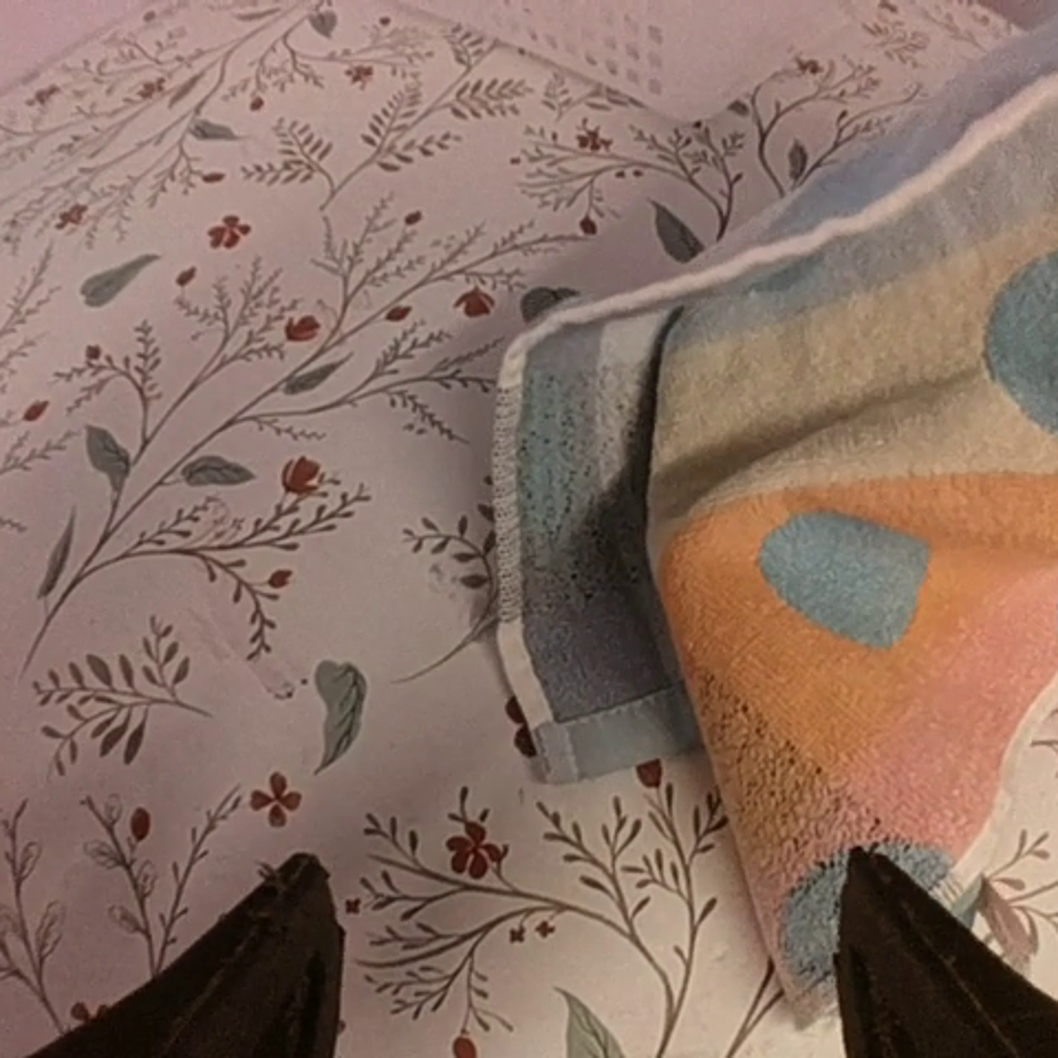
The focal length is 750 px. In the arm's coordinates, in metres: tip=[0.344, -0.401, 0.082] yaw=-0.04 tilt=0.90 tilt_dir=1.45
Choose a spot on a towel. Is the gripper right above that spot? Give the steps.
Towel: at (845, 483)
Going straight down, the gripper lands at: (557, 882)
Offset right in the picture ≈ 0.058 m
Offset up in the picture ≈ 0.079 m
Picture right, in the arm's axes = (cos(yaw), sin(yaw)) = (cos(-0.04), sin(-0.04)) = (0.999, -0.040)
Picture up, in the arm's axes = (-sin(yaw), cos(yaw)) = (0.040, 0.999)
Move = offset right × picture right + offset up × picture up = 0.058 × (0.999, -0.040) + 0.079 × (0.040, 0.999) = (0.061, 0.077) m
Goal = tip + move = (0.344, -0.401) + (0.061, 0.077) = (0.405, -0.324) m
Length of the move = √(0.061² + 0.077²) = 0.098 m
Lined up (within 0.02 m)? 0.098 ≥ 0.02, so no
